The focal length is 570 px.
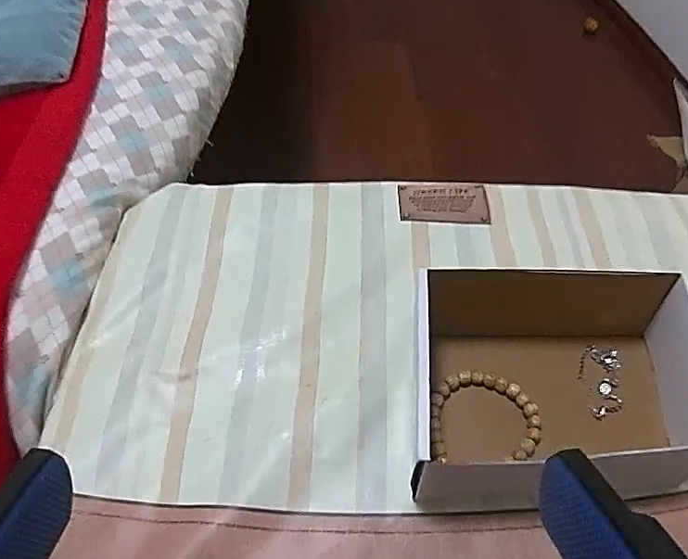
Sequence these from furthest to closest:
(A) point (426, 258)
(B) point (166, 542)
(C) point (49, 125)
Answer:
(C) point (49, 125) → (A) point (426, 258) → (B) point (166, 542)

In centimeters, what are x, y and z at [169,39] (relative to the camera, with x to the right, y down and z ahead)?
(-21.8, -30.8, 65.4)

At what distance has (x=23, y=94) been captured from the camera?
0.543 m

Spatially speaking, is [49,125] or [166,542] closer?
[166,542]

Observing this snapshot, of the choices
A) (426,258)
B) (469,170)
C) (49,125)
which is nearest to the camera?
(426,258)

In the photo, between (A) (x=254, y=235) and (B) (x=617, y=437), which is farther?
(A) (x=254, y=235)

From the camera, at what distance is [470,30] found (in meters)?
1.562

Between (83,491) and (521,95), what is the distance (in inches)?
52.53

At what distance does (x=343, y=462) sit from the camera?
0.335 meters

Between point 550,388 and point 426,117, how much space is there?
1035 mm

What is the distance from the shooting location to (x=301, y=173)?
1.181 meters

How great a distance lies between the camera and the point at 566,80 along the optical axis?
1.383 m

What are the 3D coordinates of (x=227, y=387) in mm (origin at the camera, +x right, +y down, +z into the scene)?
(-77, 72, 370)

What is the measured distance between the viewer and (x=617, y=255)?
0.426 metres

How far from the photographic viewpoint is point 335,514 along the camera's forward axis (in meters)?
0.315

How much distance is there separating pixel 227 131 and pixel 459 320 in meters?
1.052

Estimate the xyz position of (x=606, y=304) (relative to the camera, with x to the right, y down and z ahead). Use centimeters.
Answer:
(17.5, 1.6, 35.0)

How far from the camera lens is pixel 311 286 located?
0.420m

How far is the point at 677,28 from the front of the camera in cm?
124.2

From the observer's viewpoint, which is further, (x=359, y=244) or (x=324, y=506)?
(x=359, y=244)

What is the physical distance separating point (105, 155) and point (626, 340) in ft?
1.572

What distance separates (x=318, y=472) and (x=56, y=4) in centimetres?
62.1

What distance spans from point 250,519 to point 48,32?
0.573 metres
